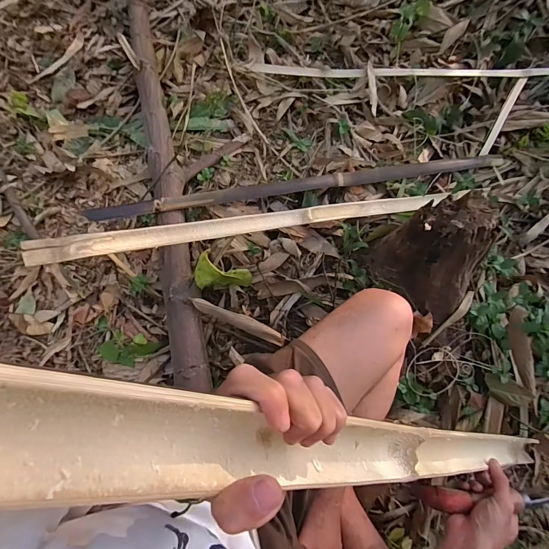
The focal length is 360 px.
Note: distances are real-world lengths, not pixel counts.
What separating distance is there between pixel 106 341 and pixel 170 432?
1.979 feet

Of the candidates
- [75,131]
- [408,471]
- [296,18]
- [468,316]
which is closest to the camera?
[408,471]

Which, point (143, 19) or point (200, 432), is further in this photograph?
point (143, 19)

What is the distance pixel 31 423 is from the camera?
155 mm

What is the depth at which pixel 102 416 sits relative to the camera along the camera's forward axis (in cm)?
17.4

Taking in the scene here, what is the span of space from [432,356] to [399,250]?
21.1 centimetres

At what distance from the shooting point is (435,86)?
100.9cm

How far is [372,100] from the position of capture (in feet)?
3.189

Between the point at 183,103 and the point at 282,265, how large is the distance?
0.502m

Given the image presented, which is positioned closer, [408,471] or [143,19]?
[408,471]

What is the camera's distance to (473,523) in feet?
1.483

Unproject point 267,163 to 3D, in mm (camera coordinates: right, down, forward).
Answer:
(-17, -278, 910)

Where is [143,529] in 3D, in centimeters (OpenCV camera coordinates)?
(-9.5, 18.6, 26.3)

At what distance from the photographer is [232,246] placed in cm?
78.1

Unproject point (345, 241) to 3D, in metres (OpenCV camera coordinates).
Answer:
(0.154, -0.071, 0.777)

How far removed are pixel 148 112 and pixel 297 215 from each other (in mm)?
471

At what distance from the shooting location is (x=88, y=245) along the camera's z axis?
0.577 m

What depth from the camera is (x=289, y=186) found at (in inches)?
32.10

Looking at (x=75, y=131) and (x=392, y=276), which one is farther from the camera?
(x=75, y=131)

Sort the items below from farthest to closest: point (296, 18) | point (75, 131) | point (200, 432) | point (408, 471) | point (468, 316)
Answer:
point (296, 18), point (75, 131), point (468, 316), point (408, 471), point (200, 432)

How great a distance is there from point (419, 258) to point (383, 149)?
0.423m

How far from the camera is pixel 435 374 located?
2.244 ft

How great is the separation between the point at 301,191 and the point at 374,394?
1.592 ft
